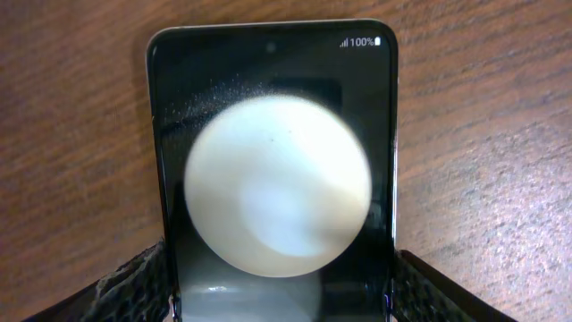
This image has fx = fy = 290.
Quick one: depth of the spot at (487, 51)?
(A) 54 millimetres
(B) 91 millimetres
(C) 19 millimetres
(D) 32 millimetres
Answer: B
Estimate depth: the spot at (256, 78).
(A) 164 millimetres
(B) 82 millimetres
Answer: B
How far are the spot at (463, 269) and the spot at (446, 163) from each other?
(A) 39 millimetres
(B) 71 millimetres
(C) 129 millimetres
Answer: A
distance camera the spot at (305, 246)
(A) 51 millimetres
(B) 88 millimetres
(C) 30 millimetres
Answer: B
The spot at (332, 189) — depth?
(A) 25 millimetres
(B) 14 millimetres
(C) 85 millimetres
(D) 46 millimetres
Answer: C
